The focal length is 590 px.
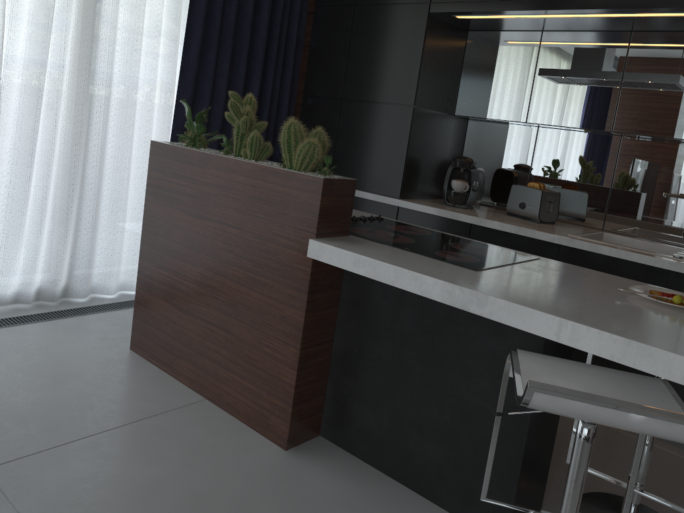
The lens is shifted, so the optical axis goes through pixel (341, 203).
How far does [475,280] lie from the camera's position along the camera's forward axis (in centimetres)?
167

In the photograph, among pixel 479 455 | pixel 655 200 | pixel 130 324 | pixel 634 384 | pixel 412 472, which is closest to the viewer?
pixel 634 384

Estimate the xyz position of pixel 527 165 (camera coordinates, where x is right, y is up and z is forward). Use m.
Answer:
(1.18, 0.25, 3.76)

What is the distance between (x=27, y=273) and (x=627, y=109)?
327 cm

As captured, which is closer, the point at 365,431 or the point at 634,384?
the point at 634,384

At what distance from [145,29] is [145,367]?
6.09ft

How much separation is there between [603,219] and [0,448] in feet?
10.3

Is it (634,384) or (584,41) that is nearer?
(634,384)

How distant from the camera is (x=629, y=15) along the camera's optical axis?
286 cm

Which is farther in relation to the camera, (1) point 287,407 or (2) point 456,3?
(2) point 456,3

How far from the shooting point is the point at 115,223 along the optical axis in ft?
10.9

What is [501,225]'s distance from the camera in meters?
3.12

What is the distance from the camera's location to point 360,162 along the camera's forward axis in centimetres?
377

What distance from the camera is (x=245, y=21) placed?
3.66 m

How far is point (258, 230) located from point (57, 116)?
1494 millimetres

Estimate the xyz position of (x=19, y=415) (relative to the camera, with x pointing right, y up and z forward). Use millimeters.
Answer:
(-1117, -731, 2041)

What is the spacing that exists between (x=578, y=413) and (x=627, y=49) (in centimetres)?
264

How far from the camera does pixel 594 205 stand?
350 centimetres

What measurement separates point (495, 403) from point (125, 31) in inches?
104

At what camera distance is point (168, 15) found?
3348 mm

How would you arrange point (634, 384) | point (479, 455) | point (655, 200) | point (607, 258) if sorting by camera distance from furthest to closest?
1. point (655, 200)
2. point (607, 258)
3. point (479, 455)
4. point (634, 384)

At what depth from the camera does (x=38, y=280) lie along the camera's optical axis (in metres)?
3.09

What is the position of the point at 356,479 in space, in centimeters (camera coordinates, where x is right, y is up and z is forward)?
(5, -91, 195)
